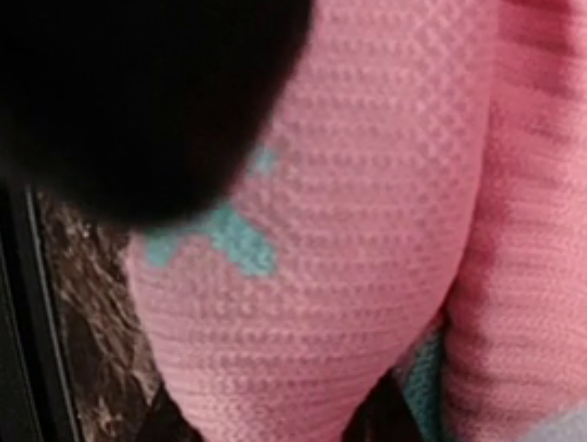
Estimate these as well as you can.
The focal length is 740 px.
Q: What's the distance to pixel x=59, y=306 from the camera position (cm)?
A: 15.9 cm.
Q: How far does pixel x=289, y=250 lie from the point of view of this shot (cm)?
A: 6.5 cm, roughly.
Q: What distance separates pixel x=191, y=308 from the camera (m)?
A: Maybe 0.068 m.
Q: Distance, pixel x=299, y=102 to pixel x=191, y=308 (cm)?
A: Around 2.2 cm, point to point.
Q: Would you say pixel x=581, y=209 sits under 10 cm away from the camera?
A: yes
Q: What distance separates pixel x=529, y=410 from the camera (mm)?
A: About 79 mm from the camera.
